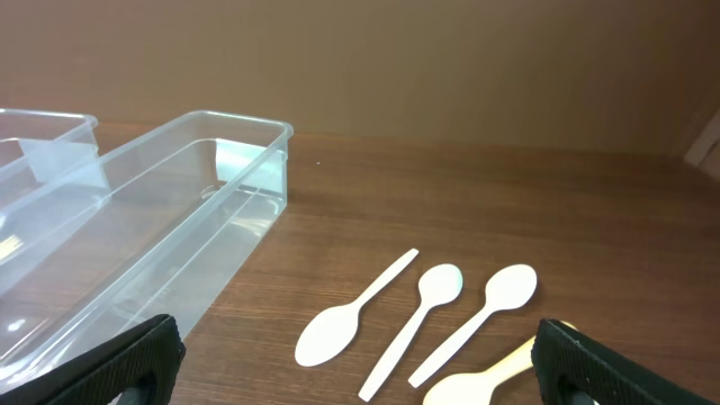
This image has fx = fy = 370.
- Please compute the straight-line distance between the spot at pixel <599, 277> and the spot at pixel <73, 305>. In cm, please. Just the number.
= 49.4
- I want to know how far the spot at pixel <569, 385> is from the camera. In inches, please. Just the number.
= 3.2
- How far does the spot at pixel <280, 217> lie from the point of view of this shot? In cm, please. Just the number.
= 42.7
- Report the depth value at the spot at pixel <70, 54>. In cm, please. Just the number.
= 56.9
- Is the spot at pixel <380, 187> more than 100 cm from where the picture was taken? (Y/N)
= N
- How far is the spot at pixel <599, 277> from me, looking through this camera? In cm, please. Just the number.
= 37.2
